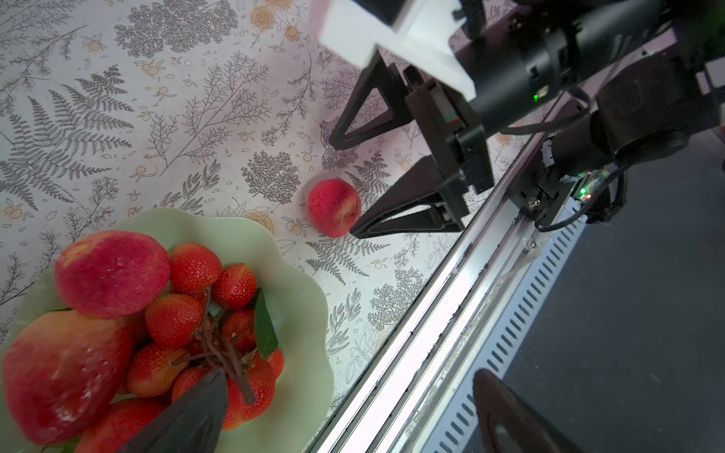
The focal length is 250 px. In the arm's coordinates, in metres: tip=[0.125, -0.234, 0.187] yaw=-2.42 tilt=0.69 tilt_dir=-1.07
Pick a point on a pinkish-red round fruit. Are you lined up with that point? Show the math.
Pinkish-red round fruit: pixel (333, 200)
Spot straight below the gripper: (327, 330)
Gap right in the image ≈ 0.005 m
Gap up in the image ≈ 0.109 m
Image right, in the arm's axes = (cos(yaw), sin(yaw)) = (cos(-2.42), sin(-2.42)) = (-0.751, -0.661)
Image up, in the arm's axes = (-sin(yaw), cos(yaw)) = (0.661, -0.751)
Move = gap right * image right + gap up * image up = 0.005 * (-0.751, -0.661) + 0.109 * (0.661, -0.751) = (0.068, -0.085) m
New position = tip + move = (0.125, -0.234) + (0.068, -0.085) = (0.193, -0.319) m
Length of the move = sqrt(0.068^2 + (-0.085)^2) = 0.109 m
Lined up (within 0.02 m)? 0.109 >= 0.02, so no
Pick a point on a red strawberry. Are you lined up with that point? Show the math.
Red strawberry: pixel (235, 287)
Spot straight below the gripper: (327, 330)
Gap right in the image ≈ -0.077 m
Gap up in the image ≈ 0.034 m
Image right, in the arm's axes = (cos(yaw), sin(yaw)) = (cos(-2.42), sin(-2.42)) = (-0.751, -0.661)
Image up, in the arm's axes = (-sin(yaw), cos(yaw)) = (0.661, -0.751)
Move = gap right * image right + gap up * image up = -0.077 * (-0.751, -0.661) + 0.034 * (0.661, -0.751) = (0.080, 0.025) m
New position = tip + move = (0.125, -0.234) + (0.080, 0.025) = (0.205, -0.209) m
Length of the move = sqrt(0.080^2 + 0.025^2) = 0.084 m
Lined up (within 0.02 m)? 0.084 >= 0.02, so no
